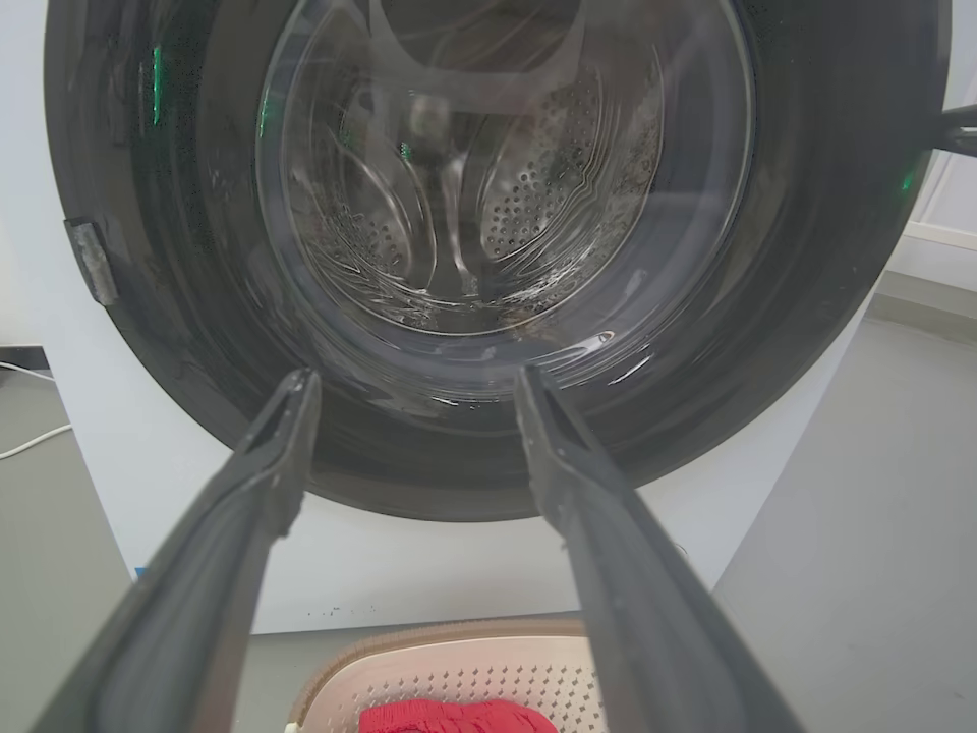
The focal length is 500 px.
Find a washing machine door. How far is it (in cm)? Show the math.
Position in the image: (186, 305)
Edges: (76, 261), (885, 261)
Span in pixels = 885 - 76 = 809 px
Actual span ≈ 49.2 cm
Depth = focal length × actual span / span in pixels = 500 × 49.2 / 809 = 30.4 cm
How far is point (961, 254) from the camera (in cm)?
128.3
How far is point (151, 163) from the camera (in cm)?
26.1
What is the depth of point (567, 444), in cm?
7.4
